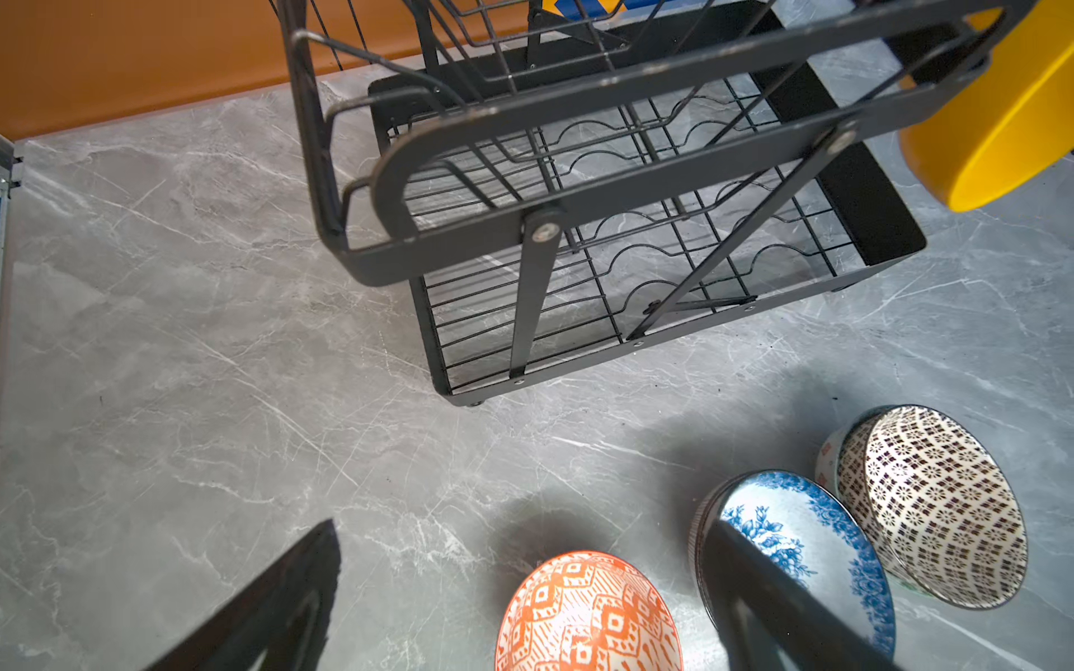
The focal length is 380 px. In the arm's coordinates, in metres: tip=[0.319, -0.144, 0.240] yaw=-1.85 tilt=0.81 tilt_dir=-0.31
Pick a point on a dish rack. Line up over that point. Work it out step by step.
Dish rack: at (639, 174)
Going straight down, the gripper lands at: (511, 493)
Error right in the image ≈ 0.031 m
Error up in the image ≈ 0.086 m
Image right, in the arm's axes = (cos(yaw), sin(yaw)) = (cos(-1.85), sin(-1.85)) = (-0.276, -0.961)
Image up, in the arm's axes = (-sin(yaw), cos(yaw)) = (0.961, -0.276)
Move = error right * image right + error up * image up = 0.031 * (-0.276, -0.961) + 0.086 * (0.961, -0.276) = (0.074, -0.054) m
Target = tip + move = (0.319, -0.144) + (0.074, -0.054) = (0.393, -0.198) m
Length of the move = sqrt(0.074^2 + (-0.054)^2) = 0.092 m
Lined up before the move (within 0.02 m)? 0.092 >= 0.02, so no
